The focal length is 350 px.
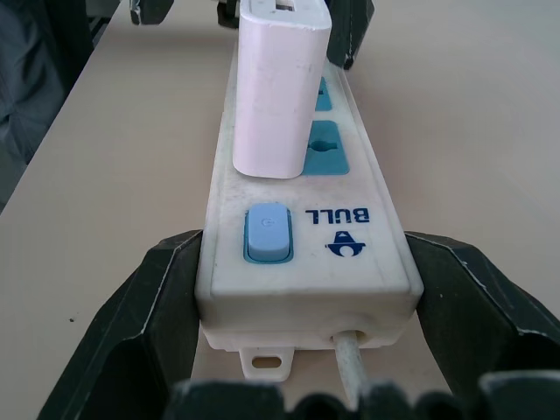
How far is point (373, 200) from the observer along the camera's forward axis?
3.98 inches

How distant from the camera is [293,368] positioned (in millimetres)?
107

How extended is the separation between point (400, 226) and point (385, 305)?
0.94 inches

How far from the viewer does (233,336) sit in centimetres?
8.9

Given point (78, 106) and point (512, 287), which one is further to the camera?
point (78, 106)

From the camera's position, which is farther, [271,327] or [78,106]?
[78,106]

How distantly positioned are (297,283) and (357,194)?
36mm

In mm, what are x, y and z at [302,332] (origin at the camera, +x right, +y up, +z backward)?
(7, -32, -88)

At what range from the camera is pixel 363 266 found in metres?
0.085

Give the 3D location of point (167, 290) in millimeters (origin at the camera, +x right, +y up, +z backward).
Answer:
(-21, -16, -66)

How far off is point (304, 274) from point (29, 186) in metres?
0.134

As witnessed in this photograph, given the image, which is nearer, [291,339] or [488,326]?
[488,326]

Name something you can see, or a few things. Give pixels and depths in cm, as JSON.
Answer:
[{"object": "switch", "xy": [265, 234], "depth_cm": 8.7}]

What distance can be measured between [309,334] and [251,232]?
30mm

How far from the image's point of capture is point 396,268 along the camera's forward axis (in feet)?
0.279

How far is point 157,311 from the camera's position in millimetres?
62

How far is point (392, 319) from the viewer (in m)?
0.085

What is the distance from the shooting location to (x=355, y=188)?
4.10 inches
